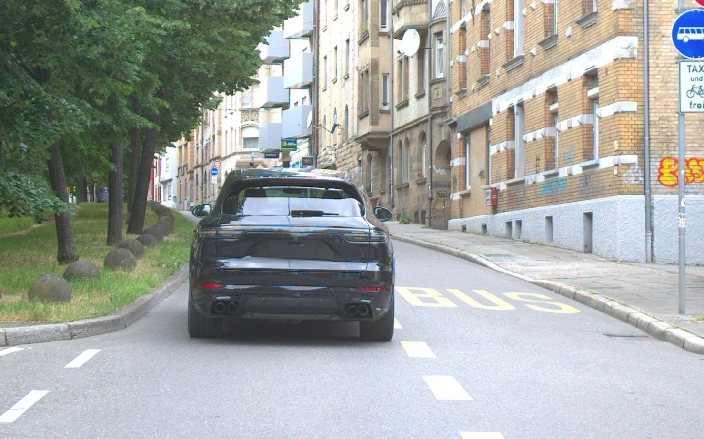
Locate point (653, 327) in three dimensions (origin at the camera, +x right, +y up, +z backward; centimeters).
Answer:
(354, -127, -1926)

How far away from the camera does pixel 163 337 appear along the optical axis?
52.5 feet

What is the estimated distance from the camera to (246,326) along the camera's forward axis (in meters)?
15.0

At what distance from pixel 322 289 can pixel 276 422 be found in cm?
420

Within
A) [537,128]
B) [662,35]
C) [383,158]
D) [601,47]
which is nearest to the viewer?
[662,35]

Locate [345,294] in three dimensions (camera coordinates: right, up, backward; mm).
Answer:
(-60, -657, -14496)

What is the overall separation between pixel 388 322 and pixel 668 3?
20.1 m

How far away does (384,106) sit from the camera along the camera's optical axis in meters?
66.1

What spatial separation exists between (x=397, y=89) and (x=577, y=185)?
2824 cm

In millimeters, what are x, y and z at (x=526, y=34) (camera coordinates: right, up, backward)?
(4728, 4987, -44385)

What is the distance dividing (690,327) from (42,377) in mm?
8468

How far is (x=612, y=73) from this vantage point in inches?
1402

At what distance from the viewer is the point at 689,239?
33.3m

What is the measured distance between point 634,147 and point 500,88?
47.5 ft

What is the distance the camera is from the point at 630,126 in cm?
3353

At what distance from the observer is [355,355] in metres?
14.6

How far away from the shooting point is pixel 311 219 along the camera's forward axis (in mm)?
14677

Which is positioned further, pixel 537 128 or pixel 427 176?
pixel 427 176

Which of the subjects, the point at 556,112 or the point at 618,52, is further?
the point at 556,112

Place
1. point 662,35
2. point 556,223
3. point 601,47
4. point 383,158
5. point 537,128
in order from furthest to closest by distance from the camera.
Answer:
point 383,158
point 537,128
point 556,223
point 601,47
point 662,35

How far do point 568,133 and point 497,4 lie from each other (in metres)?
9.12

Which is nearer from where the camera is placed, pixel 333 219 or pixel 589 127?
pixel 333 219

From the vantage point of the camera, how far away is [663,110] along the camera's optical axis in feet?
109
